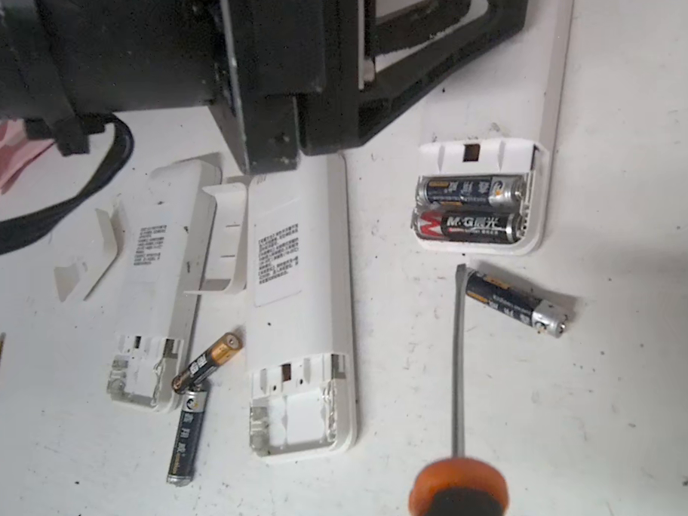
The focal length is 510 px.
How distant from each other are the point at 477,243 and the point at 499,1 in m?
0.077

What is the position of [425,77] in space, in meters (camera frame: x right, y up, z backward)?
(0.027, 0.054, -0.160)

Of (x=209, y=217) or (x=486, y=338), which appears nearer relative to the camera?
(x=486, y=338)

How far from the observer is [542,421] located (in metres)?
0.162

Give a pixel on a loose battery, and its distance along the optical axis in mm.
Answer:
(515,305), 168 mm

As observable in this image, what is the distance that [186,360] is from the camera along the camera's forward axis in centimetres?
29.8

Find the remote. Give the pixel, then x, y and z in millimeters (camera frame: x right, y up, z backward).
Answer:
(559, 44), at (80, 74, -176)

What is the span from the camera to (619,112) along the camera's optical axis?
16.3 centimetres

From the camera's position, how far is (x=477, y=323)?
7.32 inches

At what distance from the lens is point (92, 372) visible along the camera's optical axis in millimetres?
360

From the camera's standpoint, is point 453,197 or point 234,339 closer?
point 453,197

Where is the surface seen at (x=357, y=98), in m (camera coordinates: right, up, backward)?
(0.005, 0.041, -0.141)

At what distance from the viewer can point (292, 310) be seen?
22.8 centimetres

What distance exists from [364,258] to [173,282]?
0.118 meters

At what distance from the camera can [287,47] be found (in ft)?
0.386

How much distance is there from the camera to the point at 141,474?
0.305 m

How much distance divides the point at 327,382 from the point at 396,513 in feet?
0.176

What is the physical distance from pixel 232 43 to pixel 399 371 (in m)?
0.132

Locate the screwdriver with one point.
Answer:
(457, 491)

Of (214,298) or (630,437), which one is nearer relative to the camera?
(630,437)
